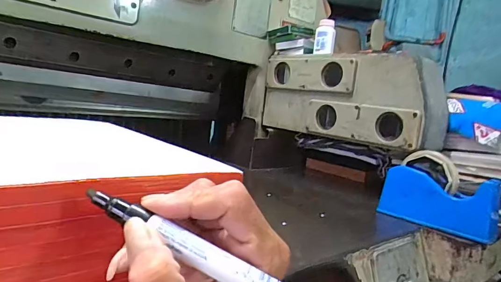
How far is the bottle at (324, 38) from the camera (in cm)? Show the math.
Edge pixels: (327, 18), (323, 54)
True size ≈ 7.9 cm
Apparent size = √((327 − 323)² + (54 − 18)²) = 36 px
Focal length ≈ 370 px
Depth = focal length × true size ÷ apparent size = 370 × 7.9 ÷ 36 = 81.2 cm
